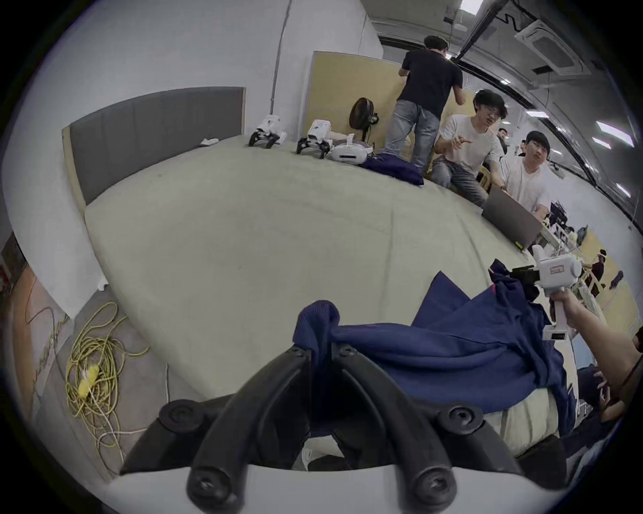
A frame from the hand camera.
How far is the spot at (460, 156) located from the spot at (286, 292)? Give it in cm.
Approximately 159.9 centimeters
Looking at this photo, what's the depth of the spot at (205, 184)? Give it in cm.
Approximately 48.3 centimeters
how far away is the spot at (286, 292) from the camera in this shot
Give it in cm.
Approximately 26.0 centimeters
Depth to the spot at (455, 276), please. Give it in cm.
Approximately 33.8 centimeters
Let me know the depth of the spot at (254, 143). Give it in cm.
Approximately 92.6 centimeters
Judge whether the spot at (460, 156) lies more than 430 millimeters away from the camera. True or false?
True
